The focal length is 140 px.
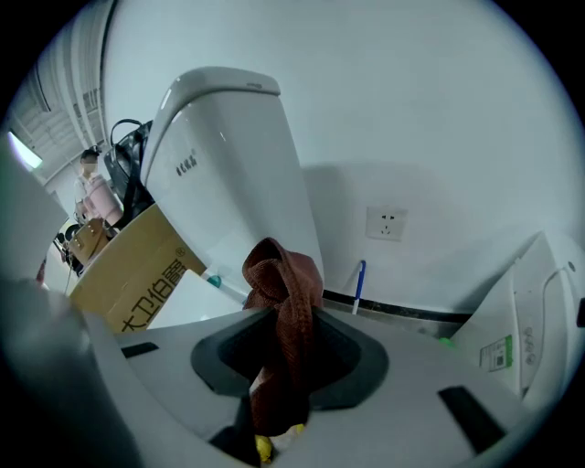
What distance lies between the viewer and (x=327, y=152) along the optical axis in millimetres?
229

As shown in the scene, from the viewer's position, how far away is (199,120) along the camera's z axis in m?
0.07

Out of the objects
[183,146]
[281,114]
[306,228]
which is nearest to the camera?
[183,146]

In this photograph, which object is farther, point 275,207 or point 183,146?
point 275,207

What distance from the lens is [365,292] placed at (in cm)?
43.4

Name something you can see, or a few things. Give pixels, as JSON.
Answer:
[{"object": "brown cloth", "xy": [282, 282]}]

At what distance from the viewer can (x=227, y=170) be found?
0.09 m

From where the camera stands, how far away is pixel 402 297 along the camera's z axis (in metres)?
0.36

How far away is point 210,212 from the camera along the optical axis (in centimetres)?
13.3

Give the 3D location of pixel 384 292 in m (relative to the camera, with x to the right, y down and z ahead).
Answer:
(0.305, 0.185, 0.389)

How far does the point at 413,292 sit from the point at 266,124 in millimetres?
546

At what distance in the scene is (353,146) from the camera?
7.96 inches

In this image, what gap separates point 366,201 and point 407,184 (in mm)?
84

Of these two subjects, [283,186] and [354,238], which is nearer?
[283,186]

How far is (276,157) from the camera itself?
0.431ft

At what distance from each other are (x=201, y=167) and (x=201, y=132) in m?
0.03

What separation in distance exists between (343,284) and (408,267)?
226 mm

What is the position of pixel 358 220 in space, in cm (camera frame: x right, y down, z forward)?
(14.9, -3.4, 29.0)
